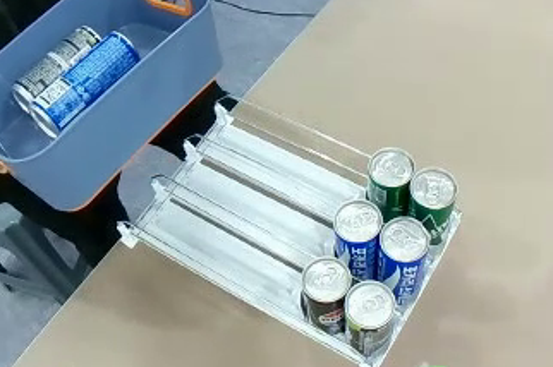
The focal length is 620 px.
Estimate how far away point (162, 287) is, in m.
0.789
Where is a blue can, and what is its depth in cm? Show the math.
Position in the image: (112, 57)
Opposite edges: (78, 88), (129, 42)
Apparent size = sqrt((129 - 78)^2 + (88 - 42)^2) = 69 px
Actual size: about 7.9 cm
Distance = focal length * actual size / apparent size = 620 * 7.9 / 69 = 71.0 cm
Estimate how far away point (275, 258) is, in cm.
78.6
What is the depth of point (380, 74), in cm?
91.3
